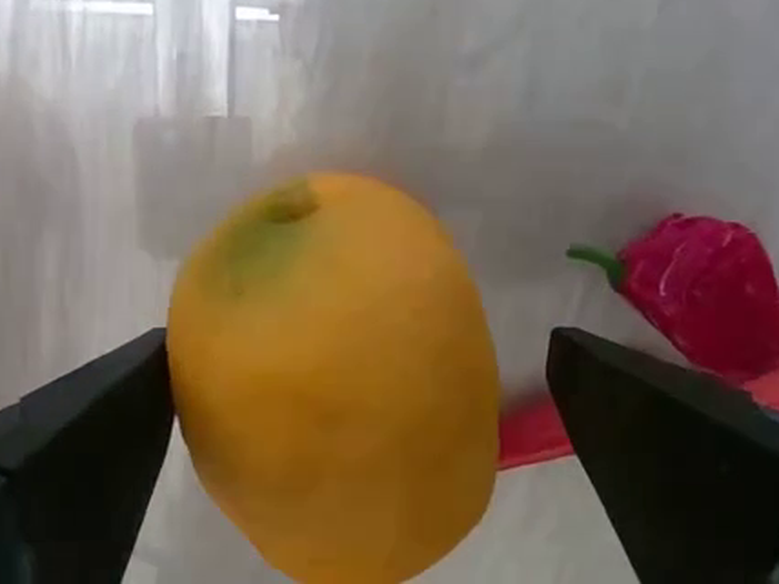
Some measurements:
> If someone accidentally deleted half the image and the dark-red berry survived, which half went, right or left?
left
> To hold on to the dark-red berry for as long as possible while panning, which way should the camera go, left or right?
right
